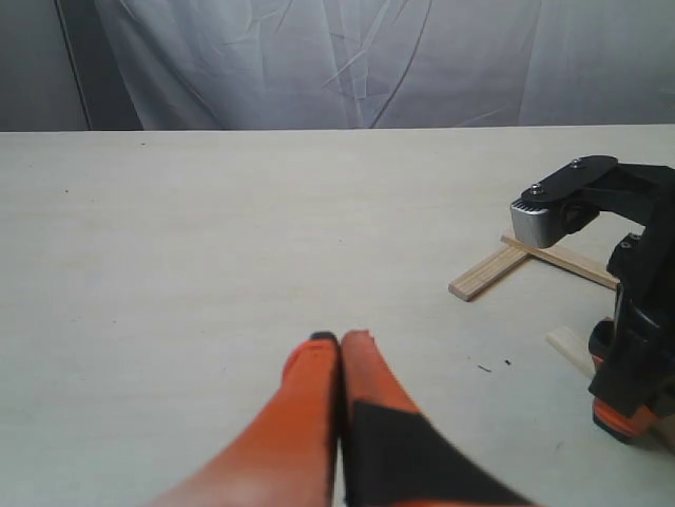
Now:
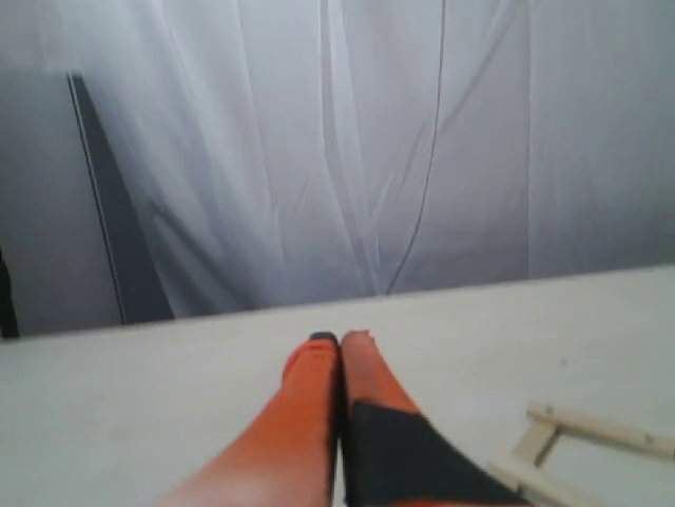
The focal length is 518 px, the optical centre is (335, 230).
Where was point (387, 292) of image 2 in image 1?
[372, 124]
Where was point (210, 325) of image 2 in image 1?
[182, 140]
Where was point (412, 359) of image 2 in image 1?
[391, 189]
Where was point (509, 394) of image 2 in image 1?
[484, 226]
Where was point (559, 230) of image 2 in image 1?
[558, 77]
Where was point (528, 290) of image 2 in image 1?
[517, 135]
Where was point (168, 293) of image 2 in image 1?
[136, 108]
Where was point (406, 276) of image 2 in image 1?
[392, 113]
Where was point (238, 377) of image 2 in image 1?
[211, 191]
